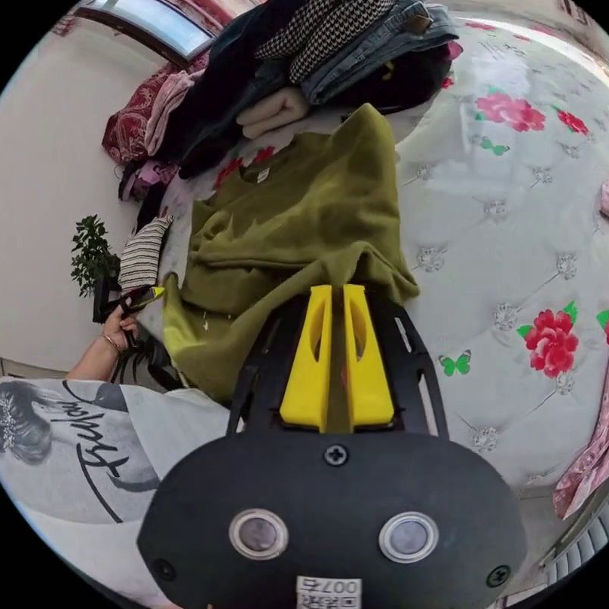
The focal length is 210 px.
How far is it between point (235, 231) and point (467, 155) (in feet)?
1.403

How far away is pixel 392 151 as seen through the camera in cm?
21.6

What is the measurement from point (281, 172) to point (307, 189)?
10.8 cm

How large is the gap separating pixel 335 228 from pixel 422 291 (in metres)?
0.134

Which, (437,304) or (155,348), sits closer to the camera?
(437,304)

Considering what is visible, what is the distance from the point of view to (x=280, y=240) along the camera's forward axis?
309 millimetres

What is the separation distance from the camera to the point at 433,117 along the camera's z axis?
22.0 cm

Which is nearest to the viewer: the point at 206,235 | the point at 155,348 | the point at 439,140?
the point at 439,140

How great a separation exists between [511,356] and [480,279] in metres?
0.092

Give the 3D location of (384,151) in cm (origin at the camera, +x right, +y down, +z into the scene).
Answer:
(9.9, -19.7, 21.4)

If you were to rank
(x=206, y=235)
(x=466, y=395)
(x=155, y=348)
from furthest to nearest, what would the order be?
1. (x=155, y=348)
2. (x=206, y=235)
3. (x=466, y=395)

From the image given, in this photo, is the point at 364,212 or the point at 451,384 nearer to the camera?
the point at 451,384

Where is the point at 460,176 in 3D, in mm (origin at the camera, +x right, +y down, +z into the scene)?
(202, -167, 196)

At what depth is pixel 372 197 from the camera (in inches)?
9.03

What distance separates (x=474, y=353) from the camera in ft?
0.569

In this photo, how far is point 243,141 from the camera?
20.97 inches

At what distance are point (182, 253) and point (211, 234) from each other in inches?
9.38

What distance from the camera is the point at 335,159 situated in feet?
0.931

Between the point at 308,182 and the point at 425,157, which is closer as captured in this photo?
the point at 425,157

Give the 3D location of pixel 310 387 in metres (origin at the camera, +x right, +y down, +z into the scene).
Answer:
(0.002, 0.028, 0.069)

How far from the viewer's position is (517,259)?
0.505ft

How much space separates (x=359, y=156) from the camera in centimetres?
23.8

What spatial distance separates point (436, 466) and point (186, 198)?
3.033 ft
